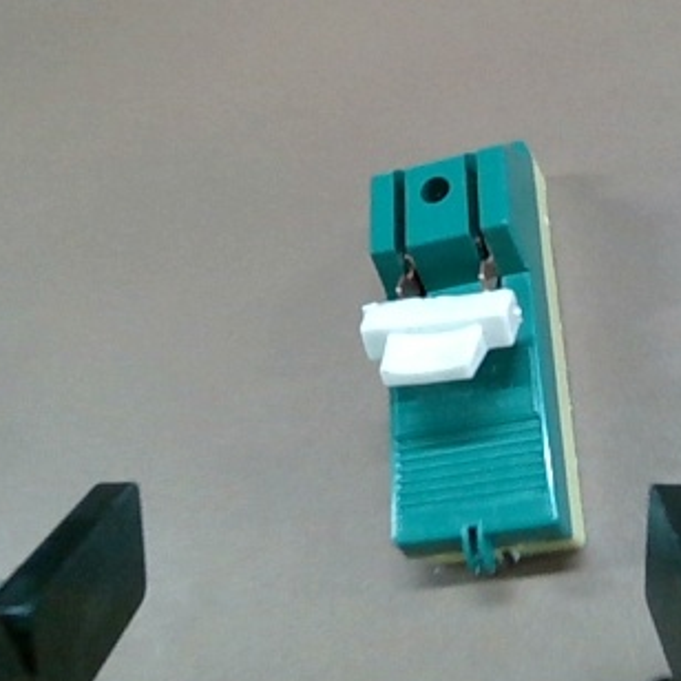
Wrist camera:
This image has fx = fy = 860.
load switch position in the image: (474, 352)
